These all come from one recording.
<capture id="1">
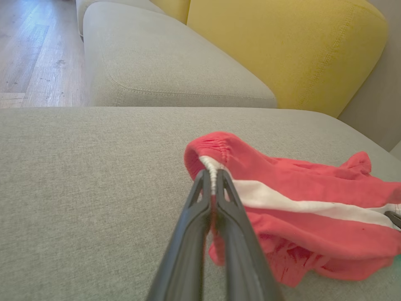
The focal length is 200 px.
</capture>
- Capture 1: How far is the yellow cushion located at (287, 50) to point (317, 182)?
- About 26.5 in
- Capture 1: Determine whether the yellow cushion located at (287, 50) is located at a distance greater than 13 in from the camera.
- Yes
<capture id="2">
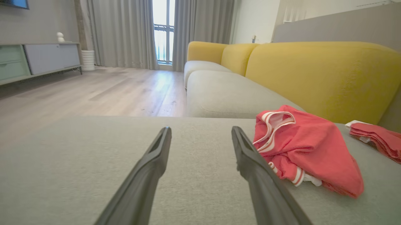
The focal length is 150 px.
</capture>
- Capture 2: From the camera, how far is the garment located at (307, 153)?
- About 9.7 in
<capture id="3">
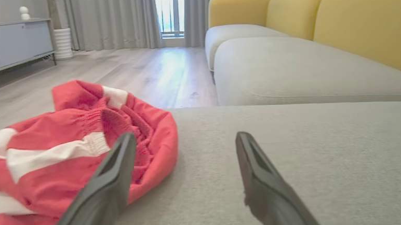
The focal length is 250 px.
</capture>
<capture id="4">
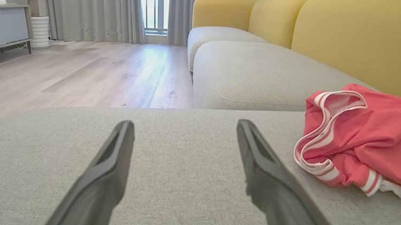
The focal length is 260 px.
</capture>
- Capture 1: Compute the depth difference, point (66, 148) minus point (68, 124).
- About -1.5 in
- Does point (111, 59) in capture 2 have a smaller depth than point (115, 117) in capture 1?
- No
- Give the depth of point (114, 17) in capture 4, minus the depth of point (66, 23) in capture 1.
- 67.7 in
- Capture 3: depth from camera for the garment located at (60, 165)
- About 8.3 in
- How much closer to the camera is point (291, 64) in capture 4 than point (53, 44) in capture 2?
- 31.8 in
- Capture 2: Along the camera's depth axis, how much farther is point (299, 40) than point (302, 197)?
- About 43.2 in
